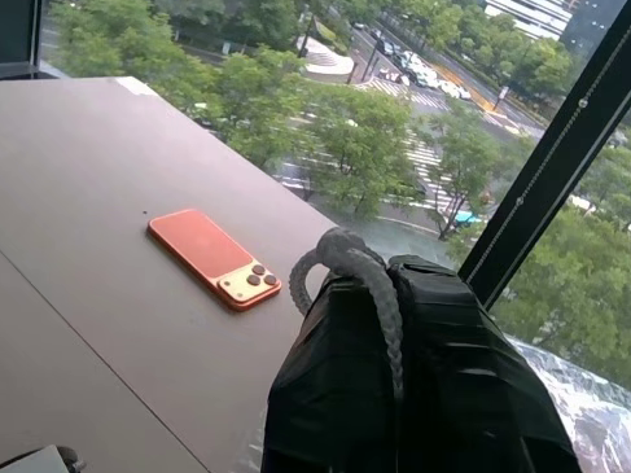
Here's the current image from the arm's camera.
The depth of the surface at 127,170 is 63 cm.
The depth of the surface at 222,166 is 73 cm.
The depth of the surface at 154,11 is 114 cm.
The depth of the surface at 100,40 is 117 cm.
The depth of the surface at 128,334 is 42 cm.
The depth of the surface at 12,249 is 44 cm.
